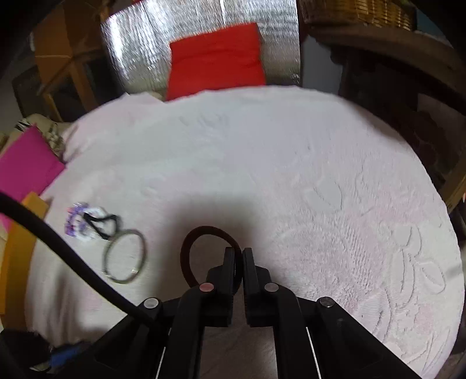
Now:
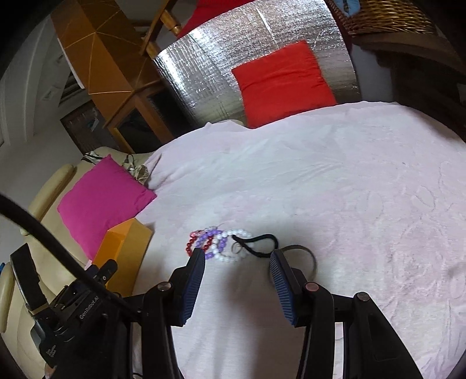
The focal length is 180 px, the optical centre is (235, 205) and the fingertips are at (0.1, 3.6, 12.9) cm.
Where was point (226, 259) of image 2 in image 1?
[81, 238]
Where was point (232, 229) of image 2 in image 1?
[95, 207]
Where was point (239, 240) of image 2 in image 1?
[89, 219]
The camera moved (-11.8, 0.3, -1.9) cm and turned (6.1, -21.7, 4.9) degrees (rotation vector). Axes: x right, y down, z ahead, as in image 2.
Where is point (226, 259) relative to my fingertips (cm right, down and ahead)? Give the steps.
In image 1: (81, 238)
Lens distortion: too large to triangulate
Estimated depth ≈ 26.3 cm
Right of the camera ≈ -1.3 cm
Down from the camera ≈ 8.2 cm
From the fingertips = (right, down, depth) − fingertips = (-1.3, 8.2, 26.3) − (0.1, 3.6, 12.9) = (-1.4, 4.6, 13.4) cm
If I closed now, would that point be between the fingertips? no
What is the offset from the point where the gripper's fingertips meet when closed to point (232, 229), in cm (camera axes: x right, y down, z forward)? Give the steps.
In image 1: (95, 207)
Lens distortion: too large to triangulate
Estimated depth ≈ 30.2 cm
Right of the camera = (x − centre x) × depth ÷ focal length = (232 − 235) × 30.2 ÷ 180 = -0.5 cm
Down from the camera = (y − centre y) × depth ÷ focal length = (229 − 205) × 30.2 ÷ 180 = 4.0 cm
From the fingertips = (right, down, depth) − fingertips = (-0.5, 4.0, 30.2) − (0.1, 3.6, 12.9) = (-0.6, 0.4, 17.3) cm
If I closed now, would that point be between the fingertips? no
